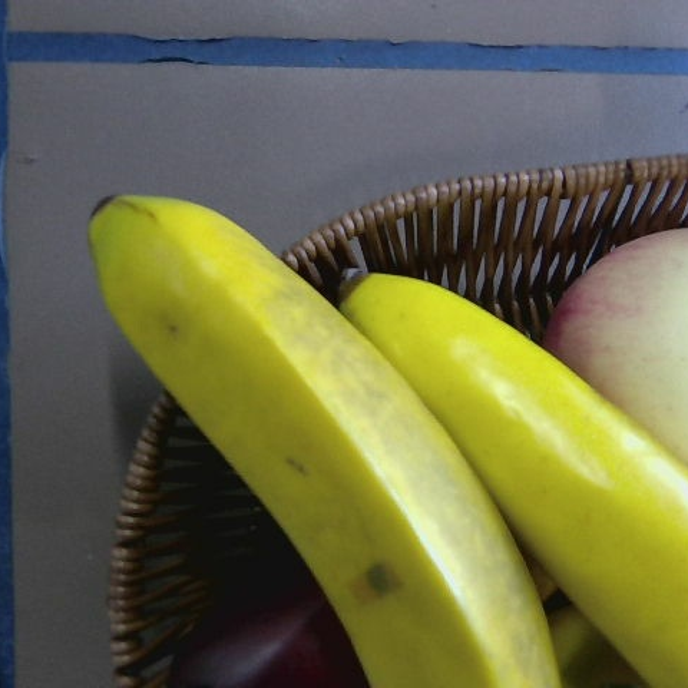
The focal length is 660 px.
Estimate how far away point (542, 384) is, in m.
0.153
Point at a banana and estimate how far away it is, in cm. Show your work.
Pixel: (657, 559)
Edge pixels: (516, 535), (636, 424)
Size in the image = √((636 − 516)² + (535 − 424)²) = 163 px
Actual size ≈ 3.8 cm
Distance = focal length × actual size / size in the image = 660 × 3.8 / 163 = 15.4 cm
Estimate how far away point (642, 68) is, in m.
0.242
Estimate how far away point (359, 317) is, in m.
0.169
